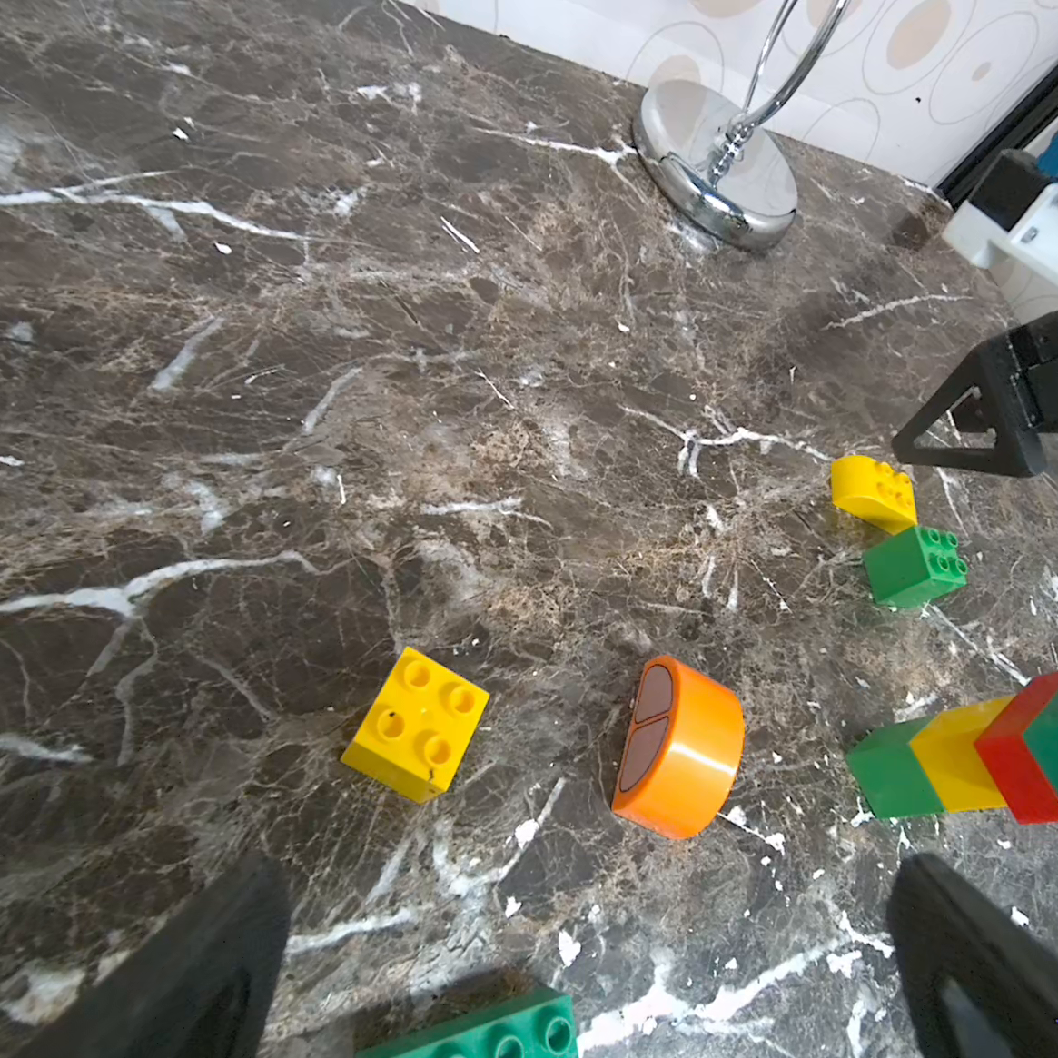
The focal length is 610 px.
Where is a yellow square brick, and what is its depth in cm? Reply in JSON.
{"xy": [415, 721], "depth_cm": 18.7}
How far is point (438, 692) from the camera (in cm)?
19.3
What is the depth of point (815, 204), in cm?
54.7
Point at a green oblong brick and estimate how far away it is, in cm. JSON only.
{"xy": [476, 1043], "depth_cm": 17.9}
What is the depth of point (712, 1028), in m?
0.228
